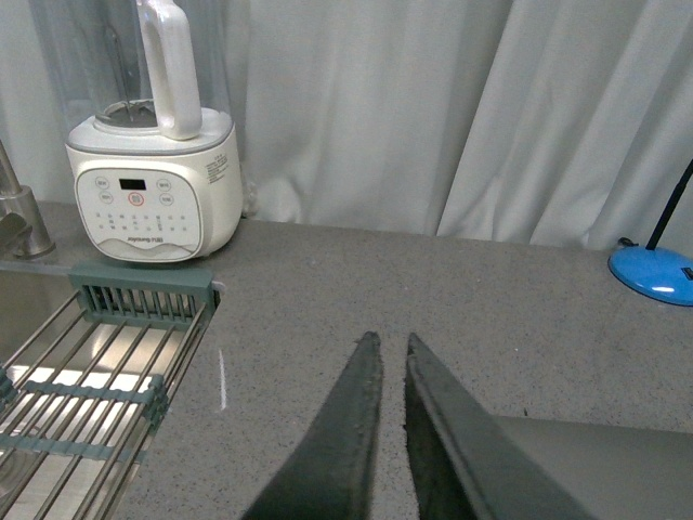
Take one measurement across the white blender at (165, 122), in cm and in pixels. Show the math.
True size: about 20.3 cm
Opposite edges: (69, 135), (229, 115)
Apparent size = sqrt((229 - 69)^2 + (135 - 115)^2) = 161 px
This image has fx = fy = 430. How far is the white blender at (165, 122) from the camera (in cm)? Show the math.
Depth = focal length * true size / apparent size = 430 * 20.3 / 161 = 54.2 cm
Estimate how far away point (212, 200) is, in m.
0.571
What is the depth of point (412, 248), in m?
0.694
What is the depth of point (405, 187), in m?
0.689
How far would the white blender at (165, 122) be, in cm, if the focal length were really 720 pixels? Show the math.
Depth = focal length * true size / apparent size = 720 * 20.3 / 161 = 90.8 cm
